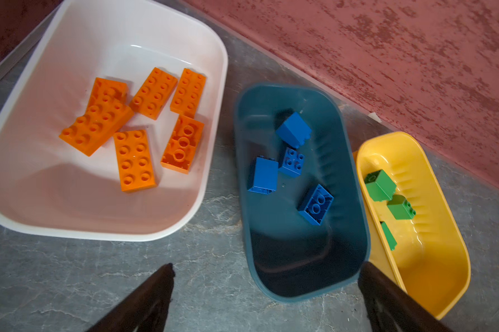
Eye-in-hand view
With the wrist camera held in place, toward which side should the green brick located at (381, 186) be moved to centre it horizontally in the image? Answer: left
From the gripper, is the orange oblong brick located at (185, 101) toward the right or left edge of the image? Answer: left
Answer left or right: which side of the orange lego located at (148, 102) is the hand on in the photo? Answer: right
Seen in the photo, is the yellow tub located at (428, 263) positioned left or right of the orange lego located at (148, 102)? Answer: right
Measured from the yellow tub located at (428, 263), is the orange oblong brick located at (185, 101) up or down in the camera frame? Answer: up
